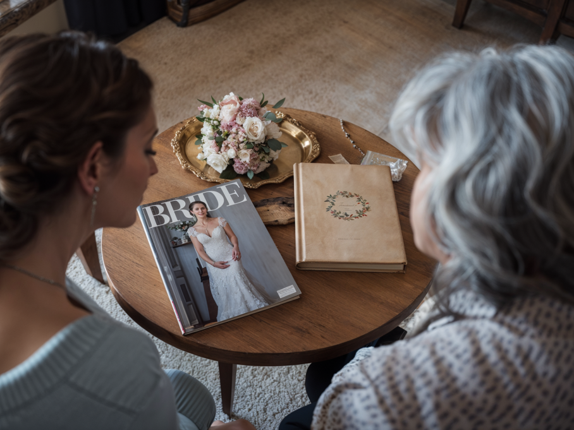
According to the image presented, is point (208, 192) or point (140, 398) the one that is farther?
point (208, 192)

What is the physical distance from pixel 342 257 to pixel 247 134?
434 mm

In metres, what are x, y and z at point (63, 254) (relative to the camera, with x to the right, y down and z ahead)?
(-0.40, 0.07, 0.83)

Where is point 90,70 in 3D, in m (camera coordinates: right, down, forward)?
(-0.29, -0.21, 0.69)

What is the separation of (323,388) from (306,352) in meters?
0.21

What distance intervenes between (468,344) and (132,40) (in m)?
2.69

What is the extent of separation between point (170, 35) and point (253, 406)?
2.21 meters

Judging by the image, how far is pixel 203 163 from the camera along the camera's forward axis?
4.51 feet

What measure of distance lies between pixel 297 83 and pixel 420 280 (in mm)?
1725

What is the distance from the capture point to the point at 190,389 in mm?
1097

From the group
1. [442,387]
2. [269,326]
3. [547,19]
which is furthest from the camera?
[547,19]

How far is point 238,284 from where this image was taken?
105cm

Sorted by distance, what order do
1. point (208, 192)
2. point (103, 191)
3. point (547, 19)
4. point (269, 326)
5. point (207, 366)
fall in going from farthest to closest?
point (547, 19)
point (207, 366)
point (208, 192)
point (269, 326)
point (103, 191)

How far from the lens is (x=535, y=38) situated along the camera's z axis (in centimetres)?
296

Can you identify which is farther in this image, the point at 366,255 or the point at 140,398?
the point at 366,255

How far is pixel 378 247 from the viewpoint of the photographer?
1134mm

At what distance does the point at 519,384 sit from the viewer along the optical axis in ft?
2.02

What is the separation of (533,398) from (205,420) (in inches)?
28.7

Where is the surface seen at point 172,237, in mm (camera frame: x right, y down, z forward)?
(-274, 55, 1123)

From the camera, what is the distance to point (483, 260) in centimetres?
62

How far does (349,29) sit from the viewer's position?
9.67ft

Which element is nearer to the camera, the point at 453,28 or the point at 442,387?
the point at 442,387

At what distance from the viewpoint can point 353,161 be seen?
140 cm
